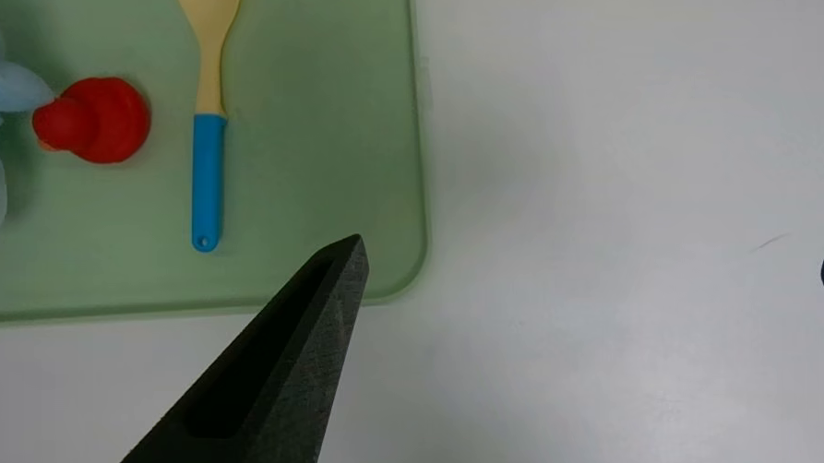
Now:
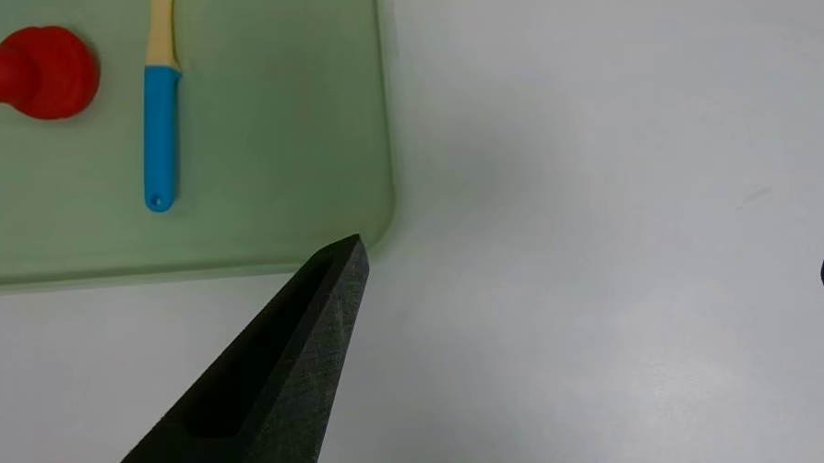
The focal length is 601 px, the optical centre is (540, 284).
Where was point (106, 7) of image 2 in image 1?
[159, 58]
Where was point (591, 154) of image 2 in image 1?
[612, 201]
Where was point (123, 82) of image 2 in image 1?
[173, 129]
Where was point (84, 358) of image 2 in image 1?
[129, 386]
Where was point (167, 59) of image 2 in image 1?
[215, 107]
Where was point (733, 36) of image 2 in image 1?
[747, 92]
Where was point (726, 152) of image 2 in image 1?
[739, 201]
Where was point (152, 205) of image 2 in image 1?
[198, 245]
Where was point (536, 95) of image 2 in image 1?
[560, 145]
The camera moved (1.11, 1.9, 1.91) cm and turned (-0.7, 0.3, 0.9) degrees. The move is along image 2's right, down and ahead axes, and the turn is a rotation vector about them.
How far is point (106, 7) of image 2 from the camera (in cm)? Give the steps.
Same point in image 1: (159, 58)
Lens distortion: small
Corrected for the turn = (159, 58) rotated by (0.7, -0.3, -0.9) degrees = (149, 55)
Disparity in y = 55 − 7 = 48 px
Pixels from centre = 55 − 284 = -229 px
Depth = (focal length × move down − pixels from centre × move ahead) ÷ disparity = (601 × 1.9 − (-229) × 1.91) ÷ 48 = (1141.9 − (-437.39)) ÷ 48 = 1579.29 ÷ 48 = 32.9 cm
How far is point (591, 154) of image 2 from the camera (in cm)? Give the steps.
Same point in image 1: (612, 201)
Lens distortion: small
Corrected for the turn = (612, 201) rotated by (0.7, -0.3, -0.9) degrees = (608, 192)
Disparity in y = 192 − 154 = 38 px
Pixels from centre = 192 − 284 = -92 px
Depth = (focal length × move down − pixels from centre × move ahead) ÷ disparity = (601 × 1.9 − (-92) × 1.91) ÷ 38 = (1141.9 − (-175.72)) ÷ 38 = 1317.62 ÷ 38 = 34.7 cm
